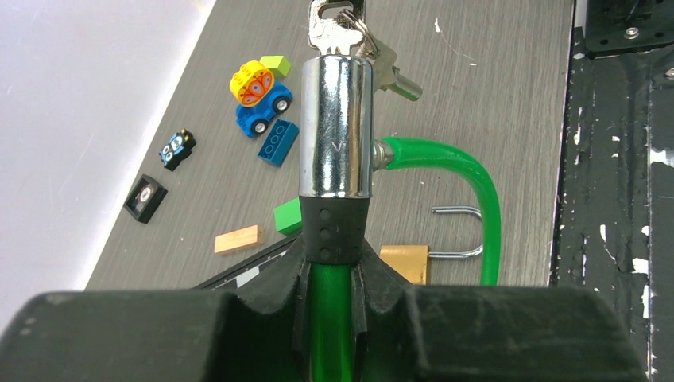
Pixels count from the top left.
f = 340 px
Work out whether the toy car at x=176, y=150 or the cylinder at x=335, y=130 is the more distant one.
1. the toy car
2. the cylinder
1

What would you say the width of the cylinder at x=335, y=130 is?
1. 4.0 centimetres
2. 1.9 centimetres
2

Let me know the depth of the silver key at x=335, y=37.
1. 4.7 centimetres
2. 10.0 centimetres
2

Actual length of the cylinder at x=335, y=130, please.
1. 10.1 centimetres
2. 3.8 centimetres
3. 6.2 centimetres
2

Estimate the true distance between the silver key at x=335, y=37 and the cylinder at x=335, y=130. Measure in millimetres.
30 millimetres

